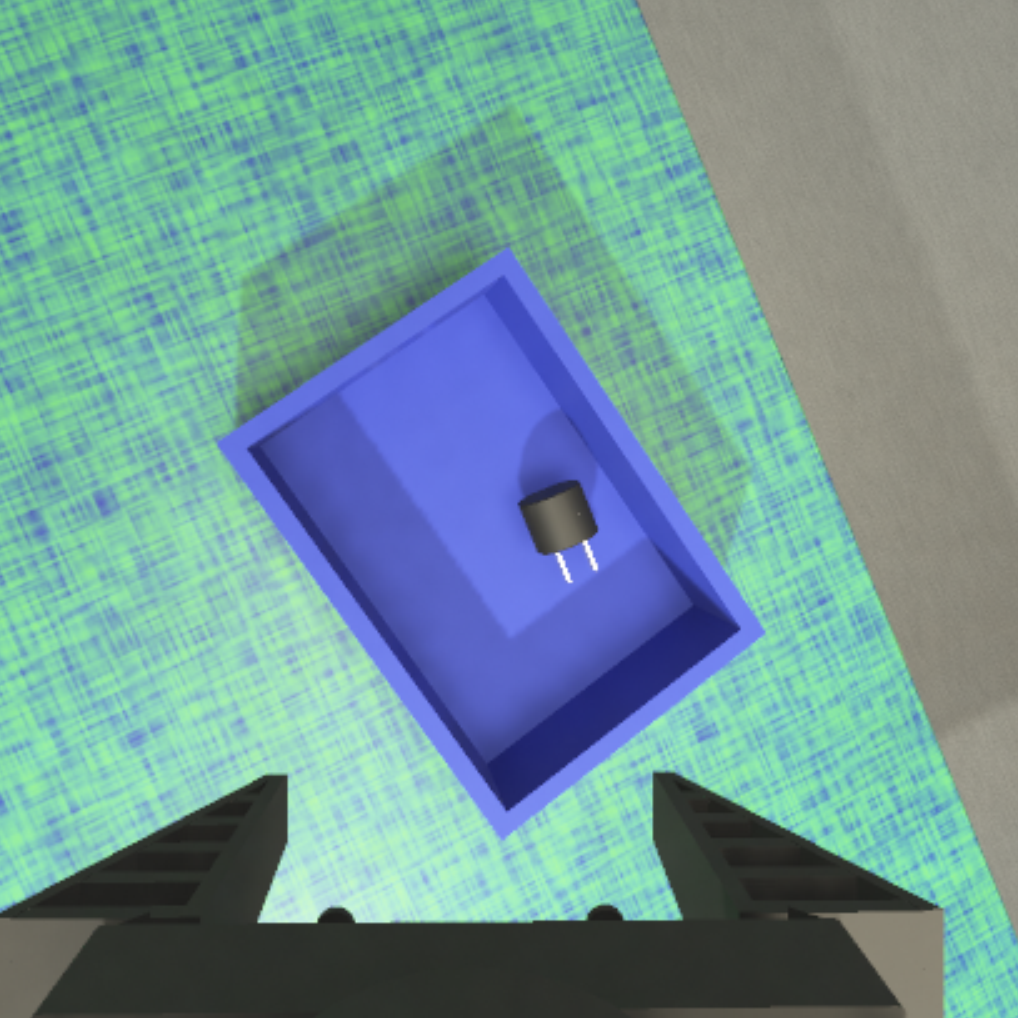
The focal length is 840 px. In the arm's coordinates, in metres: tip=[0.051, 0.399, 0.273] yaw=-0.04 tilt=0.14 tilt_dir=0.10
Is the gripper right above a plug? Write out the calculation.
Plug: at (559, 521)
Spot straight below the gripper: (403, 601)
Gap right in the picture ≈ 0.062 m
Gap up in the picture ≈ 0.036 m
Picture right, in the arm's axes = (cos(yaw), sin(yaw)) = (cos(-0.04), sin(-0.04)) = (0.999, -0.040)
Picture up, in the arm's axes = (-sin(yaw), cos(yaw)) = (0.040, 0.999)
Move = gap right * picture right + gap up * picture up = 0.062 * (0.999, -0.040) + 0.036 * (0.040, 0.999) = (0.063, 0.033) m
Target = tip + move = (0.051, 0.399) + (0.063, 0.033) = (0.114, 0.432) m
Distance to move = sqrt(0.063^2 + 0.033^2) = 0.071 m
Lined up (within 0.02 m)? 0.071 >= 0.02, so no
